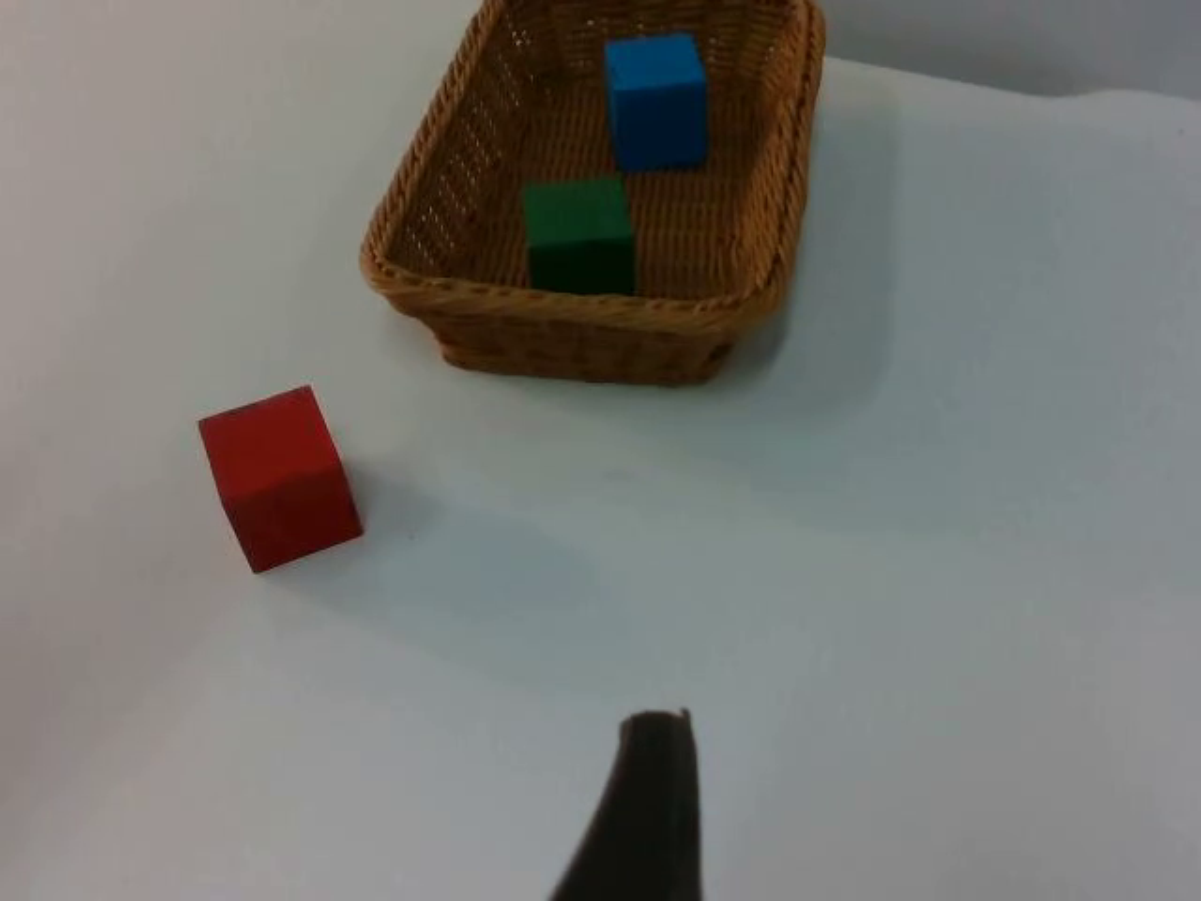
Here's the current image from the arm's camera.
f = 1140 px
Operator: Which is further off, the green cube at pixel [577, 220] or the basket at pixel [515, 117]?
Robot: Of the green cube at pixel [577, 220] and the basket at pixel [515, 117], the more distant from the viewpoint is the basket.
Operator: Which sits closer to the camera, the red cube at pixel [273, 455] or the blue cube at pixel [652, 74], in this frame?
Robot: Comparing the red cube at pixel [273, 455] with the blue cube at pixel [652, 74], the nearer to the camera is the red cube.
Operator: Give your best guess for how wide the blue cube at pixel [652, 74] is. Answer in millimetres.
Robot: The real width of the blue cube at pixel [652, 74] is roughly 52 millimetres.
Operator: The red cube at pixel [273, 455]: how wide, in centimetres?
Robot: The real-world width of the red cube at pixel [273, 455] is close to 4.7 centimetres.
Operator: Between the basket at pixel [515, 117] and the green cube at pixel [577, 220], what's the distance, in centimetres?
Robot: distance from the basket at pixel [515, 117] to the green cube at pixel [577, 220] is roughly 16.9 centimetres
